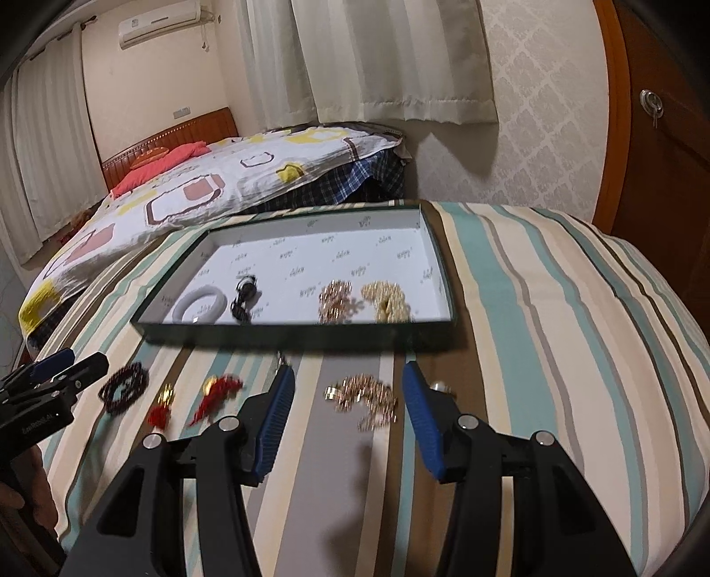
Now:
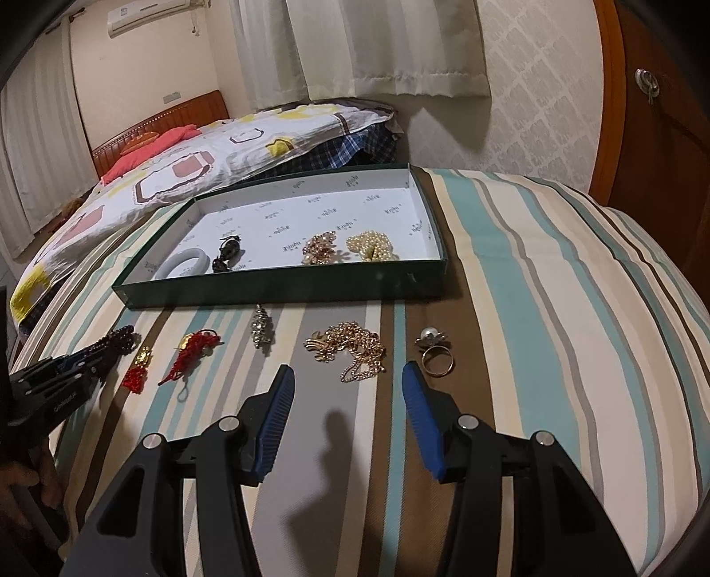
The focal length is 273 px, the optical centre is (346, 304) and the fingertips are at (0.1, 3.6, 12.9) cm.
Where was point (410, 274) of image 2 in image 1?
[421, 331]
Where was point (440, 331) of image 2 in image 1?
[448, 384]
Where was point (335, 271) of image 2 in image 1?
[352, 327]
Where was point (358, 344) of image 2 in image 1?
[373, 395]
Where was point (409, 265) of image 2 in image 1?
[421, 324]
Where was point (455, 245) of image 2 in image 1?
[463, 294]
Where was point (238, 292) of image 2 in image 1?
[258, 339]
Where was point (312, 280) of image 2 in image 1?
[329, 332]
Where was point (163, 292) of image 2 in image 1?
[181, 331]
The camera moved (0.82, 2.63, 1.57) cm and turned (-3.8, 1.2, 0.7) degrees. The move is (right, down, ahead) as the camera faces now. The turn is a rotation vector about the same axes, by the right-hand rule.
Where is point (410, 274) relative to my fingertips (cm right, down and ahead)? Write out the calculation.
In image 1: (421, 331)
Lens distortion: small
Corrected for the turn = (421, 331) rotated by (3.8, -1.2, -0.7) degrees = (415, 312)
Disparity in y = 312 - 274 = 38 px
Pixels from centre = 312 - 304 = 8 px
Depth = (focal length * move down - pixels from centre * move ahead) / disparity = (273 * 2.63 - 8 * 1.57) / 38 = (717.99 - 12.56) / 38 = 705.43 / 38 = 18.6 cm
Right of the camera = (x - centre x) * depth / focal length = (410 - 346) * 18.6 / 273 = 4.4 cm
Down from the camera = (y - centre y) * depth / focal length = (274 - 304) * 18.6 / 273 = -2.0 cm
From the fingertips = (right, down, depth) - fingertips = (4.4, -2.0, 18.6) - (0.1, 3.6, 12.9) = (4.3, -5.6, 5.7) cm
Would closing now pinch that exact spot? no
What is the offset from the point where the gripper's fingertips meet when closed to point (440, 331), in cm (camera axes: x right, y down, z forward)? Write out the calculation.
In image 1: (448, 384)
Lens distortion: too large to triangulate
Depth ≈ 17.2 cm
Right of the camera ≈ 6.3 cm
Down from the camera ≈ 1.8 cm
From the fingertips = (right, down, depth) - fingertips = (6.3, 1.8, 17.2) - (0.1, 3.6, 12.9) = (6.2, -1.8, 4.3) cm
Would closing now pinch that exact spot? no
